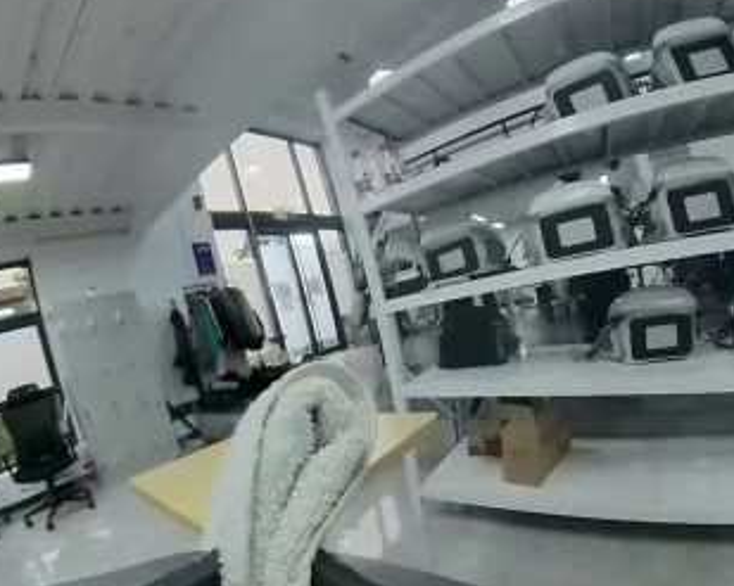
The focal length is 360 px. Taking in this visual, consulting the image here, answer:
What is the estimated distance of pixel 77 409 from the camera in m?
2.468

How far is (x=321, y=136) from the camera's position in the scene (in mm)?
7502

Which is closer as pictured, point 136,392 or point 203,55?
point 203,55

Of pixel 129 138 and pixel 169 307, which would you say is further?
pixel 169 307

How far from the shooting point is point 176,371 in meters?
3.757

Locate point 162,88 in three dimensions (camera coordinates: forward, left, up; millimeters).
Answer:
(2188, 1312, 1514)

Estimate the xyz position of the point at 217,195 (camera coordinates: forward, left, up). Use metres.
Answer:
(5.244, 2.197, 1.573)

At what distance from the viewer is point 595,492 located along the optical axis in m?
1.184

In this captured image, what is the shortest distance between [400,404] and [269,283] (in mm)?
4555

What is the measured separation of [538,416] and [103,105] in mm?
3009

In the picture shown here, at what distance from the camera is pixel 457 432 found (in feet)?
6.422

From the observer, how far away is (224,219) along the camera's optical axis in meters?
5.232

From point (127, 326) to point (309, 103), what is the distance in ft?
17.464

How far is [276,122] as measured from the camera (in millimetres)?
6560

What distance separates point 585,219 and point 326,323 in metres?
5.621

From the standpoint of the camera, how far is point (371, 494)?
1785 millimetres

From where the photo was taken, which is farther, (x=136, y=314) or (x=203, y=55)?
(x=136, y=314)

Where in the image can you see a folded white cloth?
(274,561)
